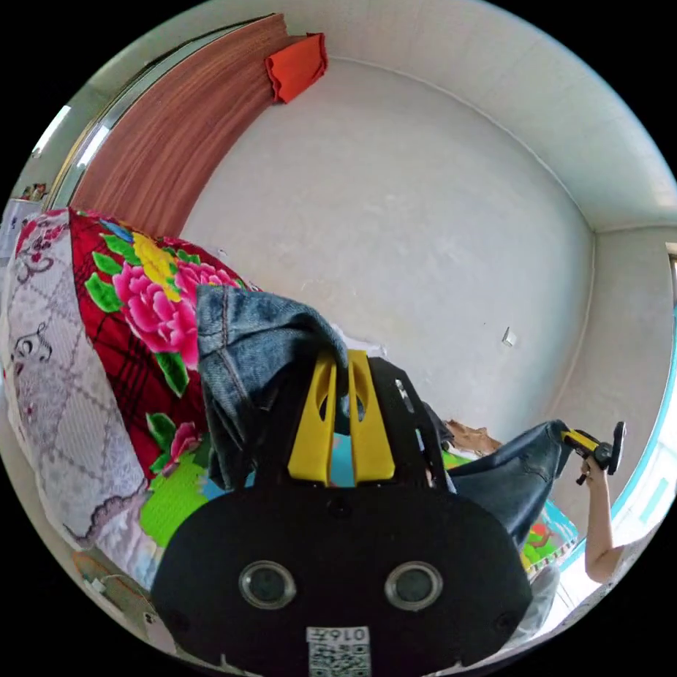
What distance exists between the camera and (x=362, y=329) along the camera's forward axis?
116.1 cm

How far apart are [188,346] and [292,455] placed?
501 millimetres

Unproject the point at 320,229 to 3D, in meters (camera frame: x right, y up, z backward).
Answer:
(-0.105, 0.613, -1.073)

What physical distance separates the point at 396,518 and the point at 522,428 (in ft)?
7.256

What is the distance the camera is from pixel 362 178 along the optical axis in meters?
1.013

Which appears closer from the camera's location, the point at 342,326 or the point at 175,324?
the point at 175,324

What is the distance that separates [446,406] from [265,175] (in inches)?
75.21

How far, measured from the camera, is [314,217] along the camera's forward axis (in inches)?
41.76

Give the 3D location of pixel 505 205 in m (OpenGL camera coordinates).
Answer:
(1.205, 0.988, -1.006)

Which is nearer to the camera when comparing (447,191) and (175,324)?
(175,324)

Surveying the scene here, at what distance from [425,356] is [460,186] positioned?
1182mm

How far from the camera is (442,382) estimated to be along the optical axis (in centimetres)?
120.9

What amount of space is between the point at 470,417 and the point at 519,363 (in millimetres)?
579

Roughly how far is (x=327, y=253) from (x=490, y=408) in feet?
5.204

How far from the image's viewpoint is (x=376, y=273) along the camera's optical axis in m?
1.113

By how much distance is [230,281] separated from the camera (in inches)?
30.35

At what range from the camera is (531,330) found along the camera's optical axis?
1.154 meters

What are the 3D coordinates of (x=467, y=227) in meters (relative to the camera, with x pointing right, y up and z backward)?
(0.818, 0.719, -1.051)

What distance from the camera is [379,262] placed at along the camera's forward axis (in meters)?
1.103

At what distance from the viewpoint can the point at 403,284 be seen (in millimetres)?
1121

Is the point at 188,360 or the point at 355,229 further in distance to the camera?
the point at 355,229
